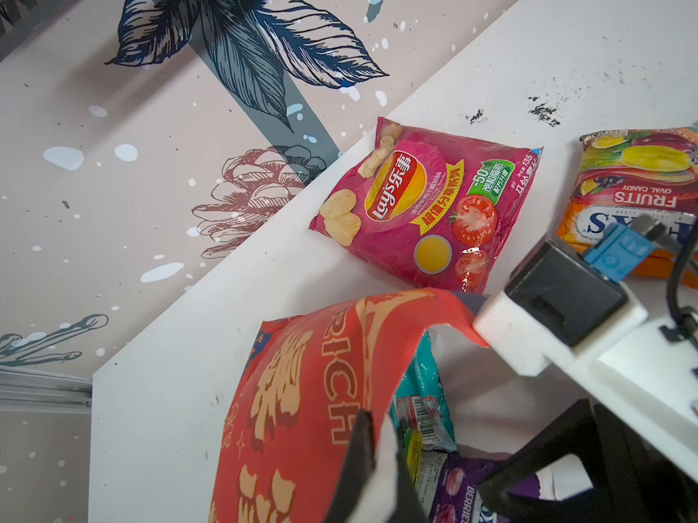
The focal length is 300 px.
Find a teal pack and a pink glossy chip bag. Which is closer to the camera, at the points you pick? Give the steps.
Teal pack: pixel (424, 418), depth: about 25.0 cm
Pink glossy chip bag: pixel (436, 193), depth: about 34.2 cm
Comparison: 25.0 < 34.2
Closer: teal pack
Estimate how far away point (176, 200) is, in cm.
45.6
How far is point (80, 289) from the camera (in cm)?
45.7
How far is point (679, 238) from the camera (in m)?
0.26
